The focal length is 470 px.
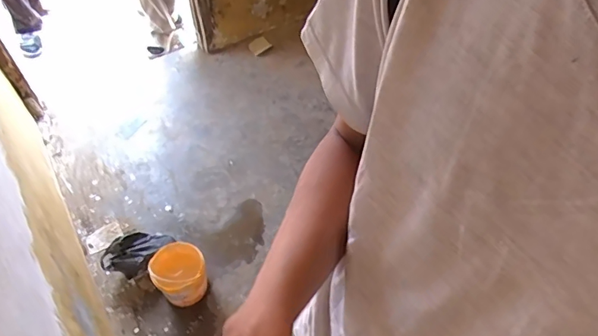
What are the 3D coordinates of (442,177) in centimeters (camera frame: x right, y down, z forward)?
(8.3, 0.6, 27.1)

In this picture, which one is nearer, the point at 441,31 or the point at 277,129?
the point at 441,31

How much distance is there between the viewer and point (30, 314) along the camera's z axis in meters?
0.733

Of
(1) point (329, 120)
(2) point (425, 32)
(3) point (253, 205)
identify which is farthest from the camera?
(1) point (329, 120)

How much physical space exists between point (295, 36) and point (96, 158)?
1.022m

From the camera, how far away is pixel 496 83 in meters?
0.223

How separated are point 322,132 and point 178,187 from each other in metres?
0.565

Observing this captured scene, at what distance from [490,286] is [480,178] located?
0.069 m

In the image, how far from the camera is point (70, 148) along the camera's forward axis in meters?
1.709

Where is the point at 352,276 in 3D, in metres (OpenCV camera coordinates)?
(0.044, 0.089, 0.386)

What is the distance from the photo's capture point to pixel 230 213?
1619mm

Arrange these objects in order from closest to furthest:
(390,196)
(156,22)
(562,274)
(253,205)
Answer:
(562,274), (390,196), (253,205), (156,22)

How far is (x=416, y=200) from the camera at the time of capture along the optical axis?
0.981ft

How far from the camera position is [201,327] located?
142.1cm

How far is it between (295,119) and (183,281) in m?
0.752

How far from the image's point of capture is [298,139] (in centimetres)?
161.7

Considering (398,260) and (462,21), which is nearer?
(462,21)

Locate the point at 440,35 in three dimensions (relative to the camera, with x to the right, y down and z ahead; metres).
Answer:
(0.075, -0.070, 0.250)

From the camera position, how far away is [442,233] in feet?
0.952

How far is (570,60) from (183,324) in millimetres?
1390

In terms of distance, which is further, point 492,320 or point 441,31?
point 492,320

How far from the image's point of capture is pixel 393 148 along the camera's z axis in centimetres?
30.1

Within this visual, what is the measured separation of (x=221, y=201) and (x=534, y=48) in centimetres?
151.3
